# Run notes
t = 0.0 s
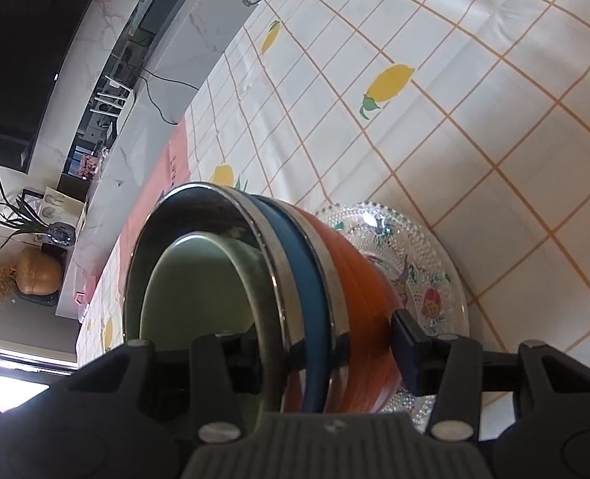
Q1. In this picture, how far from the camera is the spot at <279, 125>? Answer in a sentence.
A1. I'd say 347 mm.

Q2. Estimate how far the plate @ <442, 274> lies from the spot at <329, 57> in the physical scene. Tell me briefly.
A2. Estimated: 225 mm.

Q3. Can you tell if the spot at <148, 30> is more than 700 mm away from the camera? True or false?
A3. True

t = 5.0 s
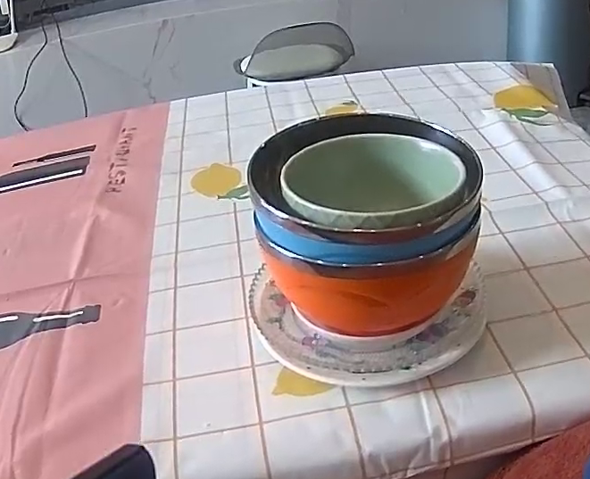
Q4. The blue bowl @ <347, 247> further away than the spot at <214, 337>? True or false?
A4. False

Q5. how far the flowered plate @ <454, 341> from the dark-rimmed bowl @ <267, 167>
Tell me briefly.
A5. Best guess: 143 mm.

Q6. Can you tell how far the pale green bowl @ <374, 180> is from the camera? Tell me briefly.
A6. Close to 381 mm.

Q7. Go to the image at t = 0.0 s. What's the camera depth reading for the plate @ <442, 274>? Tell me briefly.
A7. 175 mm or so.

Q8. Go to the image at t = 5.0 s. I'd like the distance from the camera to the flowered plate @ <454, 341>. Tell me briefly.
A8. 368 mm or so.

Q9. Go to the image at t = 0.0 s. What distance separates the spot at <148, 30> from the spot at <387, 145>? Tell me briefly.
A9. Estimated: 1700 mm.

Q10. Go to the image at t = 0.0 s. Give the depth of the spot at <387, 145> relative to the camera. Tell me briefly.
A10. 239 mm.

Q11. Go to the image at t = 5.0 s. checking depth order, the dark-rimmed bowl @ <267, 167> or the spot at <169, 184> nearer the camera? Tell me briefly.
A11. The dark-rimmed bowl @ <267, 167>, I think.

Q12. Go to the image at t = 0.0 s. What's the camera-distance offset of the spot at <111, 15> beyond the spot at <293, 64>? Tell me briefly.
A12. 1017 mm behind.

